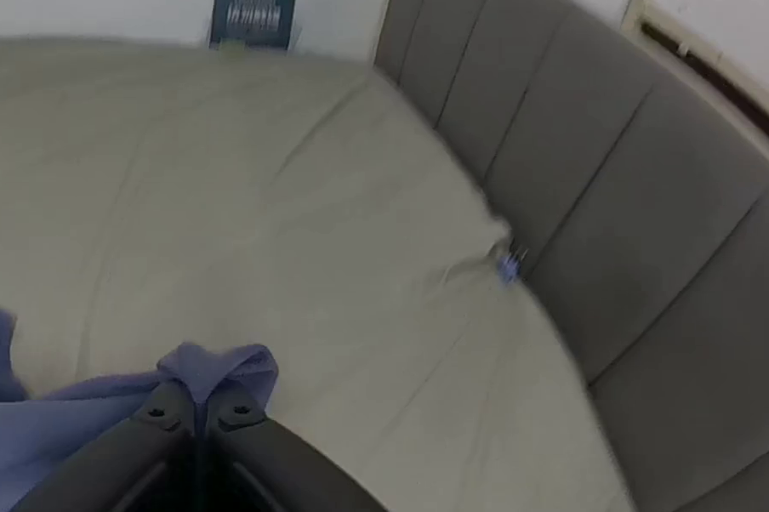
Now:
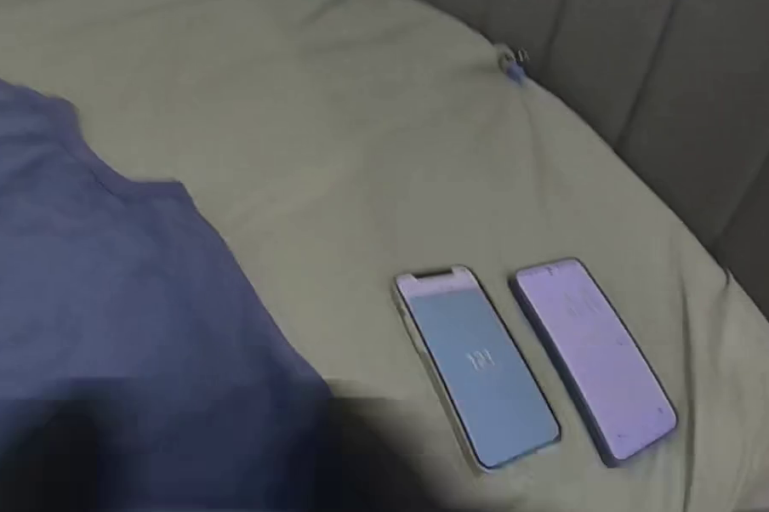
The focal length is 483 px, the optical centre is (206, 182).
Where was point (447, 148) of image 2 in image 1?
[396, 403]
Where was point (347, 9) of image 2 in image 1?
[338, 134]
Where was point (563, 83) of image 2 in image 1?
[558, 288]
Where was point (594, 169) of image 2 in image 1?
[557, 422]
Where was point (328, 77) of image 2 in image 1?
[288, 281]
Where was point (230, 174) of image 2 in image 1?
hidden
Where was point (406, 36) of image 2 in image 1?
[394, 197]
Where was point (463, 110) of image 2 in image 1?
[431, 337]
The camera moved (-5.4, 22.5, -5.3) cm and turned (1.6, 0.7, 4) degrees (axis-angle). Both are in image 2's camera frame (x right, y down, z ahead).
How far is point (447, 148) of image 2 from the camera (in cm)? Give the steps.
Match in image 1: (396, 403)
Lens distortion: too large to triangulate
Depth ≈ 42.5 cm
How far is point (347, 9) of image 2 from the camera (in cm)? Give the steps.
Match in image 1: (338, 134)
Lens distortion: too large to triangulate
Depth ≈ 74.4 cm
